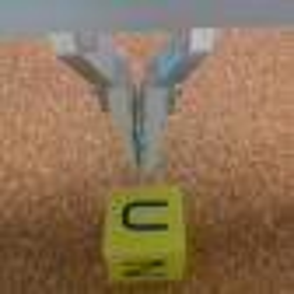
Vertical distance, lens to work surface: 18.5 cm
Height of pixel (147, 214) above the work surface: 4.1 cm
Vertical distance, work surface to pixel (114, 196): 4.1 cm
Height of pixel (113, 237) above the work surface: 3.9 cm
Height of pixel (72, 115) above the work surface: 0.0 cm
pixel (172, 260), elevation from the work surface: 2.9 cm
